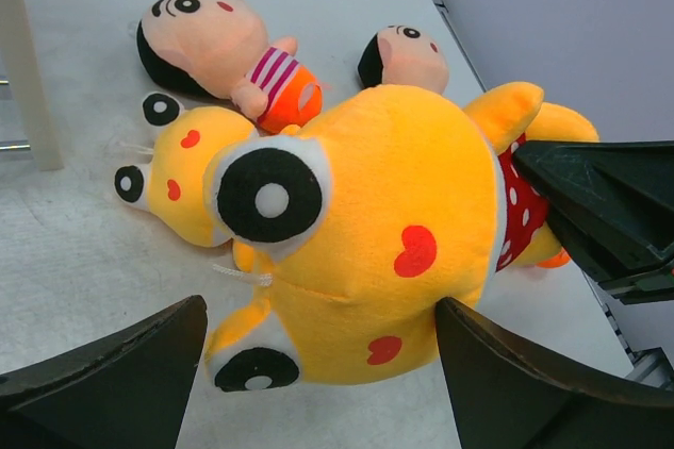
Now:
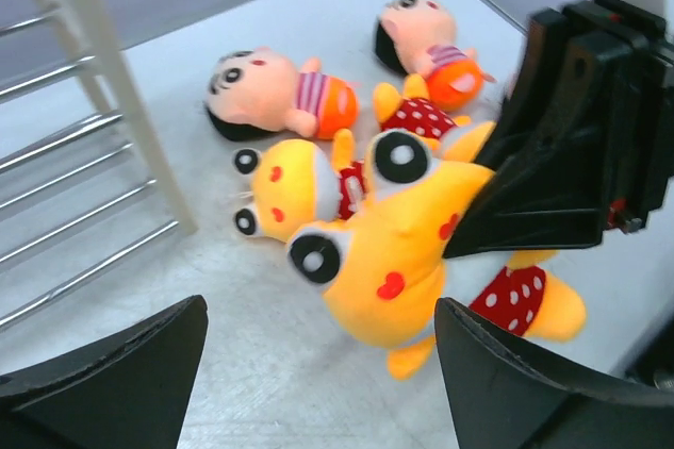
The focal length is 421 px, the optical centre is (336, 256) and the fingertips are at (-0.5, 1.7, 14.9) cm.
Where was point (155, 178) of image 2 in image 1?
[8, 79]
